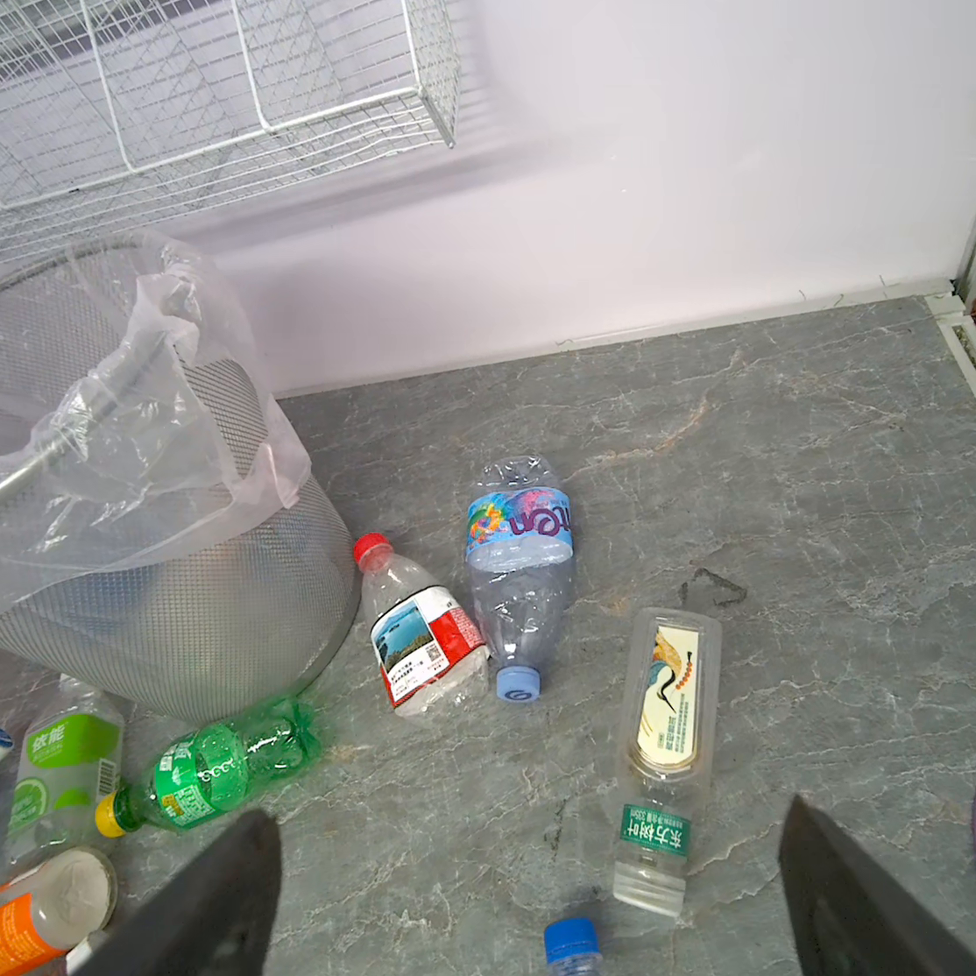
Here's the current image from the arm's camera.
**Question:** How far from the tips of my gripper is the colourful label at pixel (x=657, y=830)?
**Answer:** The colourful label at pixel (x=657, y=830) is 0.284 m away.

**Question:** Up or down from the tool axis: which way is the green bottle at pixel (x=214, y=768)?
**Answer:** In the gripper's own frame, pointing straight at the green bottle at pixel (x=214, y=768) requires the gripper to move down.

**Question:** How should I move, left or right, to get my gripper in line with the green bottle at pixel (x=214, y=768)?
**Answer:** Left.

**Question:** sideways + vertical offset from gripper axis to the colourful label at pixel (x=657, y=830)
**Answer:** To center the colourful label at pixel (x=657, y=830) on the tool axis, the gripper moves 0.075 m right and 0.218 m down.

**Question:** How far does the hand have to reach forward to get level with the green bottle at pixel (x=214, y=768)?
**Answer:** Still 0.234 m.

